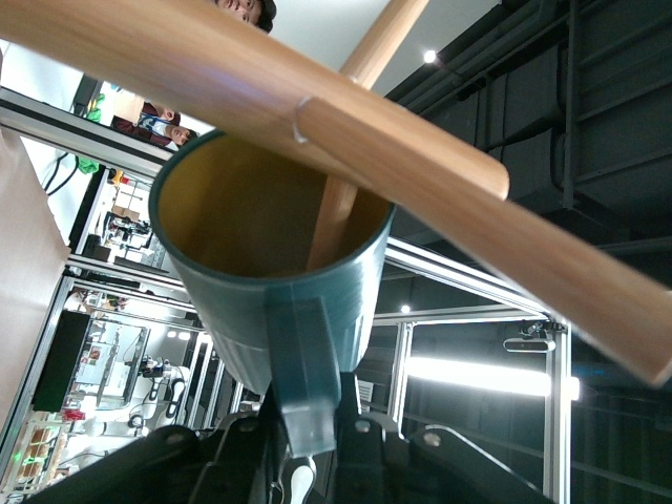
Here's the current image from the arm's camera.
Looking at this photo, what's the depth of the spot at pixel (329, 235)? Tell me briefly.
Looks like 0.119m.
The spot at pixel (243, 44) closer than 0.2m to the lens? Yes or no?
Yes.
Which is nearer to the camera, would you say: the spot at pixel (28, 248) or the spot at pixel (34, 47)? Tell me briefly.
The spot at pixel (34, 47) is closest.
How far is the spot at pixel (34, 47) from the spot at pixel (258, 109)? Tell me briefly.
Estimated: 0.045m.
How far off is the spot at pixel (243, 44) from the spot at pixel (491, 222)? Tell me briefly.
Somewhere around 0.063m.
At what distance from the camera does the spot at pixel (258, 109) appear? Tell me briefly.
Its depth is about 0.091m.
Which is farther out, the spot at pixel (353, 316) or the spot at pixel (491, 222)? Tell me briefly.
It's the spot at pixel (353, 316).
